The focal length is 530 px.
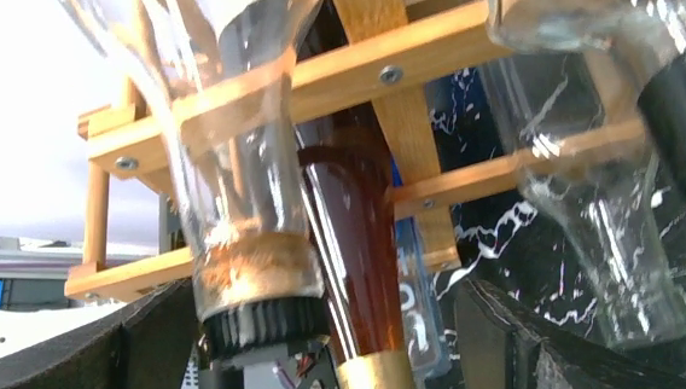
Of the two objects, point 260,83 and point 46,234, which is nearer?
point 260,83

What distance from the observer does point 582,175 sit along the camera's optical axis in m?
0.19

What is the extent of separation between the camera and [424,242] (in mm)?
340

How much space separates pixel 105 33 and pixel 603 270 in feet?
0.59

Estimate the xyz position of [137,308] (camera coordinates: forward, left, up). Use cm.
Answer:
(11.5, 4.5, -2.5)

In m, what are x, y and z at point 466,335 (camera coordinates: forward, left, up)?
(0.133, -0.032, -0.037)

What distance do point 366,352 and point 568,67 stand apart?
0.14 metres

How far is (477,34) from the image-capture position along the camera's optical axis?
16.4 cm

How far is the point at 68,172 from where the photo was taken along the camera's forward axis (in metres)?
0.72

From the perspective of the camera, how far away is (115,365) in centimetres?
9.4

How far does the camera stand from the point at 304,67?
175 mm

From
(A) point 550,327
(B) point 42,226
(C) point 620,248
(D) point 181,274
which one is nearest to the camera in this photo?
(A) point 550,327

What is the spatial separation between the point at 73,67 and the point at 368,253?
0.55 metres

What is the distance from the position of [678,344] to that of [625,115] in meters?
0.11

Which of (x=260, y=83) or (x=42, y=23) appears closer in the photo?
(x=260, y=83)

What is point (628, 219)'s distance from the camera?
0.19 metres

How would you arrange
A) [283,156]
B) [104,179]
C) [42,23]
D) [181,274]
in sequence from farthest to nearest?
[42,23] > [104,179] > [181,274] > [283,156]

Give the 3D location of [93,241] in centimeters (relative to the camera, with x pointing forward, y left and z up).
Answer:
(32.4, 15.4, -2.9)

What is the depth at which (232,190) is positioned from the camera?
0.404ft

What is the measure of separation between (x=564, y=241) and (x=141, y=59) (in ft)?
0.79

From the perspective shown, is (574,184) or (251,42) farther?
(574,184)

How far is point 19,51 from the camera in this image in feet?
1.94

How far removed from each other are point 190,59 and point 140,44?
14 mm
